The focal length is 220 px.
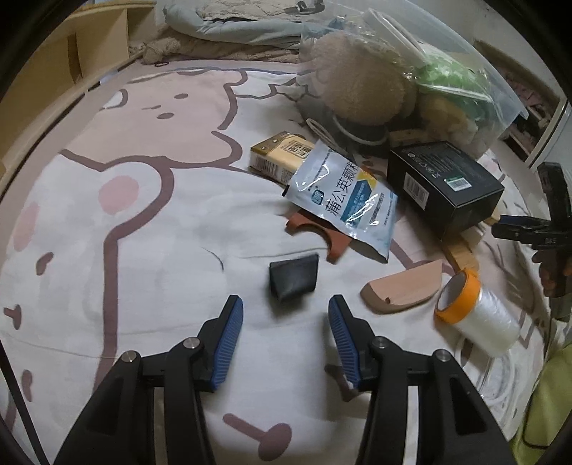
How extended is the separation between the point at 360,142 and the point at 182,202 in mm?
215

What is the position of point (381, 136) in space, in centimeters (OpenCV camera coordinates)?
(12.4, -13.7, 23.4)

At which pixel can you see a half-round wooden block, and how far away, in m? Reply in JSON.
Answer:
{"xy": [402, 286], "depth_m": 0.134}

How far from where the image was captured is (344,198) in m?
0.163

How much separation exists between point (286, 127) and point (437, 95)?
0.665 feet

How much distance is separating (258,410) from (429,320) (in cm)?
13.3

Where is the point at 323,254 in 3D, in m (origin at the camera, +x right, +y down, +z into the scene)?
(0.028, 0.007, 0.155)

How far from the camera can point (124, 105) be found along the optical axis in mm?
228

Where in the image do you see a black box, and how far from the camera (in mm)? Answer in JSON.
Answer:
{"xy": [445, 186], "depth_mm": 145}

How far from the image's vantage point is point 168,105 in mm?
250

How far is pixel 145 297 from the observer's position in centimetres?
11.1

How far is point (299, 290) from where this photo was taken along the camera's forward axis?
0.120m

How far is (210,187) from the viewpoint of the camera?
17.0 centimetres

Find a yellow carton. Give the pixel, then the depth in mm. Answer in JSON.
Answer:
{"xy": [277, 157], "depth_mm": 177}

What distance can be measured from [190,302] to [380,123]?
0.267 metres

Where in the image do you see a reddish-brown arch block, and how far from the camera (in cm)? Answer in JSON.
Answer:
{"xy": [337, 242], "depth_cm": 15.5}

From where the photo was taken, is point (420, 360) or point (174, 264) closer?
point (420, 360)

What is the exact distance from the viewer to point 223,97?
0.929ft

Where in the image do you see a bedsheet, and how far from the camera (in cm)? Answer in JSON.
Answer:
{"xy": [143, 221], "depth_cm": 13.8}

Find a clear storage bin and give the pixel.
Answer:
(411, 75)

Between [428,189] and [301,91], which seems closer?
[428,189]

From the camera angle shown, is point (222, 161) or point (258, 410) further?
point (222, 161)

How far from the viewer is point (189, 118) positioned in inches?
9.28
